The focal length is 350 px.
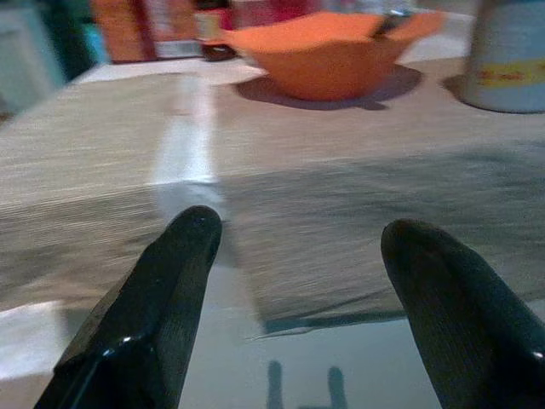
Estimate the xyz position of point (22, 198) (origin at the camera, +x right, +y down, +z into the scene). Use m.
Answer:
(-0.165, -0.002, 0.216)

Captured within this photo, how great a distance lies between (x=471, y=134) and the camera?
0.240 metres

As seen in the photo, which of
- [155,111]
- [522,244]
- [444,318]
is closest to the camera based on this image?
[444,318]

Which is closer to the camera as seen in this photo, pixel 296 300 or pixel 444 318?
pixel 444 318

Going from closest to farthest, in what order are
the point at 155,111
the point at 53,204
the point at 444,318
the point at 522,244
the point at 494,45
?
the point at 444,318 → the point at 53,204 → the point at 494,45 → the point at 522,244 → the point at 155,111

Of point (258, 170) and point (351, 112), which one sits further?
point (351, 112)

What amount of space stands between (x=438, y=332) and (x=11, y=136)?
14.98 inches

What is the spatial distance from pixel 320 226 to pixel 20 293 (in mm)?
222

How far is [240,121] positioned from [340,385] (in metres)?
0.333

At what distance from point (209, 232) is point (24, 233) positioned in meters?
0.195

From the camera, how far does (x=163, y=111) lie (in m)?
0.341

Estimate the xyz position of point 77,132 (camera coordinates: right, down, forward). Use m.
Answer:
(-0.185, -0.064, 0.311)

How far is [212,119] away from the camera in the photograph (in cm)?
30.8

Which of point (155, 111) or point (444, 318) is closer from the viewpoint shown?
point (444, 318)

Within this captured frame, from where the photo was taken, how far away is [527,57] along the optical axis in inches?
9.46

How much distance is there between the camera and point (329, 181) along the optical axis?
22.8cm

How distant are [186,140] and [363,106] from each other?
15.4 cm

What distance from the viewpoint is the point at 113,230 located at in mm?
229

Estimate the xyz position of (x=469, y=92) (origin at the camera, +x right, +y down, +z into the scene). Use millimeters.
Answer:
(153, -89, 280)

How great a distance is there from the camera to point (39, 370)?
263 mm

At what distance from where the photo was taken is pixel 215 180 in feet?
0.731

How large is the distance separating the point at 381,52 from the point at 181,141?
0.170 m

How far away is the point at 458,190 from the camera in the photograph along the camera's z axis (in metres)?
0.246
